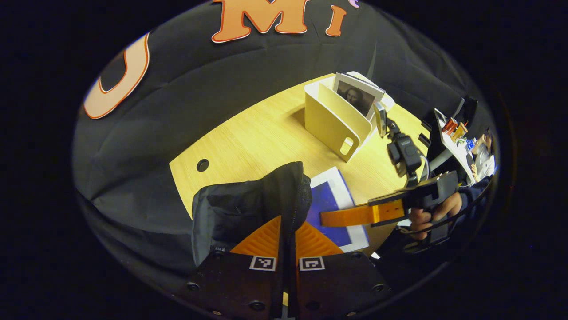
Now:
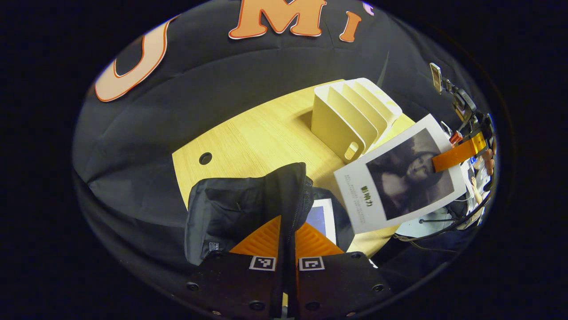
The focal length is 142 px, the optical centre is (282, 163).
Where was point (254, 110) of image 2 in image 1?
[245, 112]
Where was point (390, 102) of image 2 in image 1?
[382, 94]
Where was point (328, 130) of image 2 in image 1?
[321, 127]
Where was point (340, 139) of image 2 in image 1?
[334, 135]
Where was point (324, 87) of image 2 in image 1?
[314, 84]
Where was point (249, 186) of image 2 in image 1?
[248, 189]
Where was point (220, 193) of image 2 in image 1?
[221, 199]
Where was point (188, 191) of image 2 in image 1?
[190, 200]
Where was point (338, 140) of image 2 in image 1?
[333, 136]
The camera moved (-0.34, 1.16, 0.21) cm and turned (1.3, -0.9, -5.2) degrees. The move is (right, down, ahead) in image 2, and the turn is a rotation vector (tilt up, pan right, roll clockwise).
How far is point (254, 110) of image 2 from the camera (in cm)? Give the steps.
Match in image 1: (245, 112)
Lens distortion: too large to triangulate
Depth ≈ 60.0 cm
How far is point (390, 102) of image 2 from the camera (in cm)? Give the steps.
Match in image 1: (382, 94)
Lens distortion: too large to triangulate
Depth ≈ 41.3 cm
